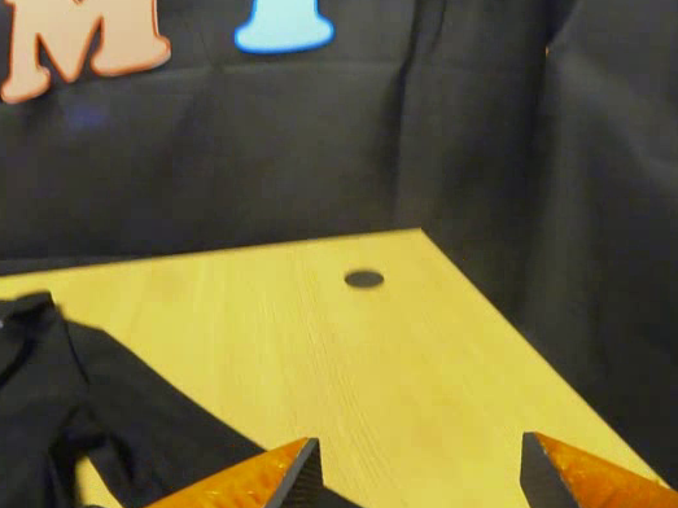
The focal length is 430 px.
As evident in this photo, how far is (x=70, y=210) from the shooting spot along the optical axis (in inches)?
29.05

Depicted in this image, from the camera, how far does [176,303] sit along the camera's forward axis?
1.655ft

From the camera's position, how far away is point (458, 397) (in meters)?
0.335

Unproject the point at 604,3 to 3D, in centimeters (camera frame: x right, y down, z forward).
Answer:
(43.5, -52.9, 52.5)

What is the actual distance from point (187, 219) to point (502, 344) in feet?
2.013

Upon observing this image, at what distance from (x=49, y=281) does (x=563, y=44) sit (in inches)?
41.16

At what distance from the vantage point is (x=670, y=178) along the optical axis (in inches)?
19.70

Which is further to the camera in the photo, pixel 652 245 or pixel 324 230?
pixel 324 230

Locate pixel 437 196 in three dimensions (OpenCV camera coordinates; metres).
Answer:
(0.185, -0.128, 0.793)

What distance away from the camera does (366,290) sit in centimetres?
51.5

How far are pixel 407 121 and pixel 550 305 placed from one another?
52.6 cm

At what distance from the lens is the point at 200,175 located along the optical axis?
0.738 metres

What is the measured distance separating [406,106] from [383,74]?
78 mm

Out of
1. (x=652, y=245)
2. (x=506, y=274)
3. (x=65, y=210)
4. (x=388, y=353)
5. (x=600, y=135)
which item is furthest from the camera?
(x=506, y=274)

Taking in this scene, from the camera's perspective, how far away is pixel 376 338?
1.382 ft

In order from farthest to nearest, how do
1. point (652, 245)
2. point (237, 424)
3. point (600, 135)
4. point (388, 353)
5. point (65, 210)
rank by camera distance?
point (65, 210), point (600, 135), point (652, 245), point (388, 353), point (237, 424)

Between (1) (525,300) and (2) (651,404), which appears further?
(1) (525,300)

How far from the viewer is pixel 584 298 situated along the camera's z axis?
72.3cm

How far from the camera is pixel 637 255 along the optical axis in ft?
1.928

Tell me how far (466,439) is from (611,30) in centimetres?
75.6

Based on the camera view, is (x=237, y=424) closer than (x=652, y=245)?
Yes

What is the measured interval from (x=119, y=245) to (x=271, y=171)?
0.354 meters

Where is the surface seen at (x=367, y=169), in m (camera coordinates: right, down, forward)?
(0.048, -0.174, 0.753)
